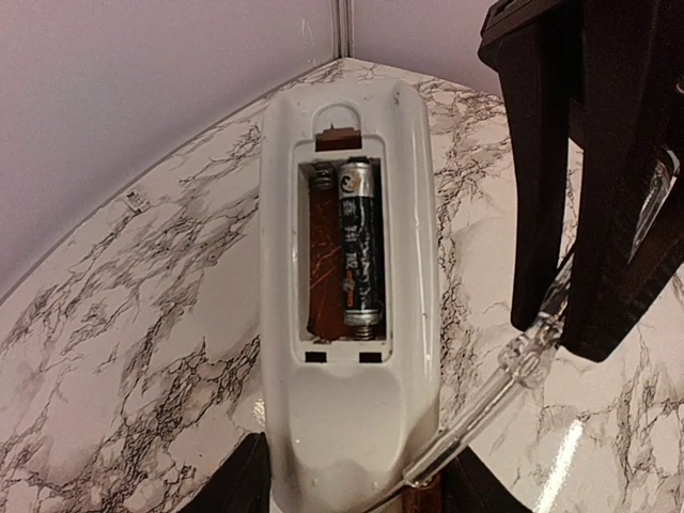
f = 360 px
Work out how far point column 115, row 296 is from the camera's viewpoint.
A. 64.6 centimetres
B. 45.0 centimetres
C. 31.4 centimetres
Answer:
C
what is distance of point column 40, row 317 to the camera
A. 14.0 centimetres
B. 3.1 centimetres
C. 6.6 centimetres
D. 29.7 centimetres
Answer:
D
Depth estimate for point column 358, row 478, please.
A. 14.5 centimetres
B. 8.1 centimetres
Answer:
B
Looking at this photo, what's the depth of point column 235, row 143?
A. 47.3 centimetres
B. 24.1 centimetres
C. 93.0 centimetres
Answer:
A
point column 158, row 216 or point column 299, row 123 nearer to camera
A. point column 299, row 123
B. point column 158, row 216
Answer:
A
